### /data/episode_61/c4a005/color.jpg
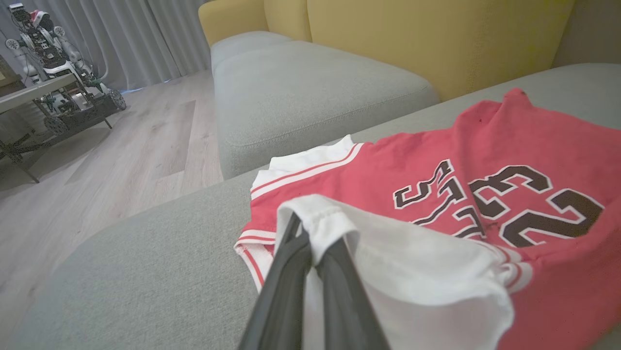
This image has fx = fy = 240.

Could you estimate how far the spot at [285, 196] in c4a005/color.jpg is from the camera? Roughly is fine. 265 millimetres.
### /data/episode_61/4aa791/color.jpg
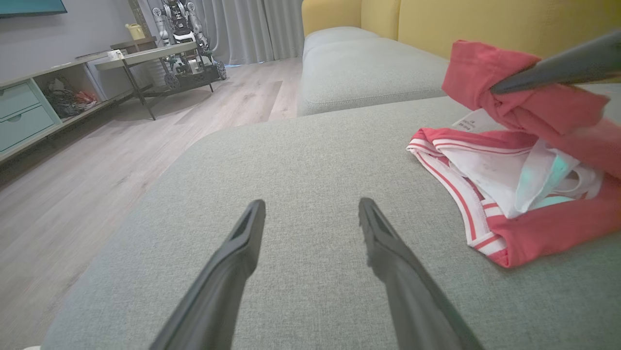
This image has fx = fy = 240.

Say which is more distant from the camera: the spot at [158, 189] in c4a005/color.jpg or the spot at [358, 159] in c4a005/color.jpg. The spot at [158, 189] in c4a005/color.jpg.
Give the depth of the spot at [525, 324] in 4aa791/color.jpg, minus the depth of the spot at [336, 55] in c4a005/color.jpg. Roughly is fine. -705 millimetres.
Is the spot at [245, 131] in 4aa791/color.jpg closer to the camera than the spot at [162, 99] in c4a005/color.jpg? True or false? True.
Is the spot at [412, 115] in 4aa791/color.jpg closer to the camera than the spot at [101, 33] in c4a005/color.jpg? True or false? True.
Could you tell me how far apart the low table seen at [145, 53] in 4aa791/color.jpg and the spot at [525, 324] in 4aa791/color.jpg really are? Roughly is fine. 2310 millimetres.
